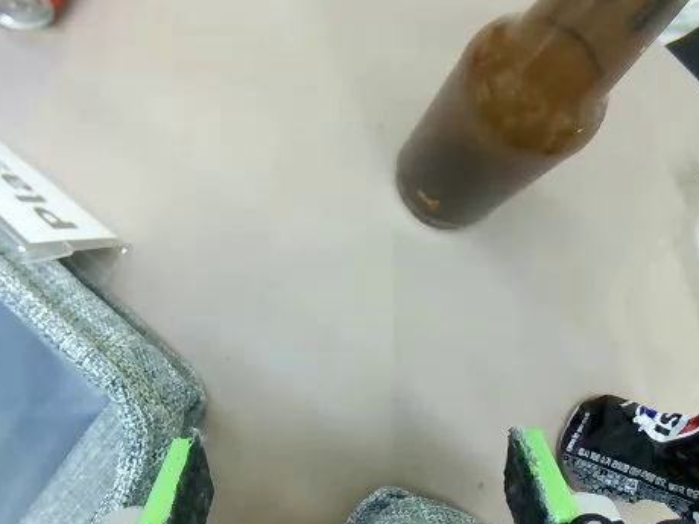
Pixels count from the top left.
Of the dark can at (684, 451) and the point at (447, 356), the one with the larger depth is the point at (447, 356).
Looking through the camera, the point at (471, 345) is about 26.5 cm away.
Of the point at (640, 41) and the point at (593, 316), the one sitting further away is the point at (593, 316).
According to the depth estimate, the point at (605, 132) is 30.4 cm from the camera.
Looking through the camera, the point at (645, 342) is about 28.1 cm away.
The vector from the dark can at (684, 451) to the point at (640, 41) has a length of 15.3 cm.
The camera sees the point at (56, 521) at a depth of 20.3 cm.
